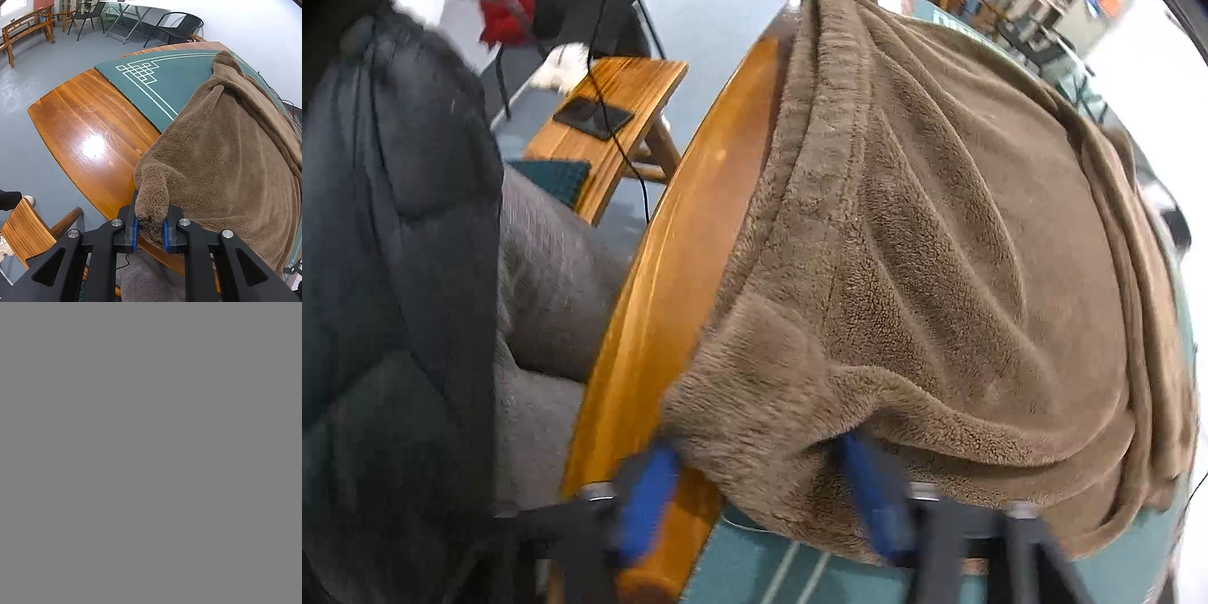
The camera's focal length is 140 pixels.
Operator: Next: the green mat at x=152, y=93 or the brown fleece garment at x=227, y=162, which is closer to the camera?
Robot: the brown fleece garment
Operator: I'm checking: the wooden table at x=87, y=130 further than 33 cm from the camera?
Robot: no
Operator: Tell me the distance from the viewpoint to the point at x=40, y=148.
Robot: 83.1 cm
